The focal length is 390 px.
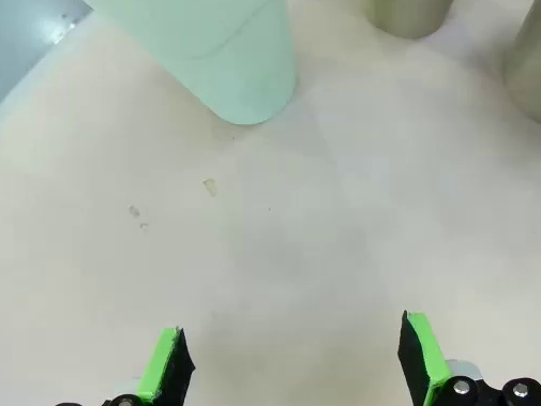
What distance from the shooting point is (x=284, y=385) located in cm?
22.9

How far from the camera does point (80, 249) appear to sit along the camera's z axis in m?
0.268

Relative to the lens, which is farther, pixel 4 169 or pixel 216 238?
pixel 4 169

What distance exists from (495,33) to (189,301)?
30.0 cm

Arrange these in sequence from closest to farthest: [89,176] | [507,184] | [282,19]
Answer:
[282,19] < [507,184] < [89,176]

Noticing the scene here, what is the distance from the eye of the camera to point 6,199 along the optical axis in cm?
29.0

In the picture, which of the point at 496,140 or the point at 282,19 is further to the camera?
the point at 496,140

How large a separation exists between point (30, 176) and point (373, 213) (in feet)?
0.904

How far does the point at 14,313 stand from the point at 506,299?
37.6 cm

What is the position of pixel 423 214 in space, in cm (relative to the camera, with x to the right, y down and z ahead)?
(9.7, 0.7, 23.4)

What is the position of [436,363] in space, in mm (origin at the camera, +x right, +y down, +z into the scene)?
(49, 46, 99)

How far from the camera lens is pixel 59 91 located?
0.977ft

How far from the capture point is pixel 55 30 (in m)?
1.497

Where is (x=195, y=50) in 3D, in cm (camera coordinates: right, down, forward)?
(-3.1, -6.4, 15.2)

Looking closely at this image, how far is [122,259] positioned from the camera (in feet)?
0.857

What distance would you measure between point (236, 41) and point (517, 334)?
0.793 ft

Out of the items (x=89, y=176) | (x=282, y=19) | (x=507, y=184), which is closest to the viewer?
(x=282, y=19)

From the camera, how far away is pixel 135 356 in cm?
24.8

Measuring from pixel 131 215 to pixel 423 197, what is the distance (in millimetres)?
200

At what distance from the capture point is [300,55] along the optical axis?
265 mm

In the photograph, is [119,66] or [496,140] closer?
[496,140]

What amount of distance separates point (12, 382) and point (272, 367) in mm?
235

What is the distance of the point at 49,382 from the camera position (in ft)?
0.837
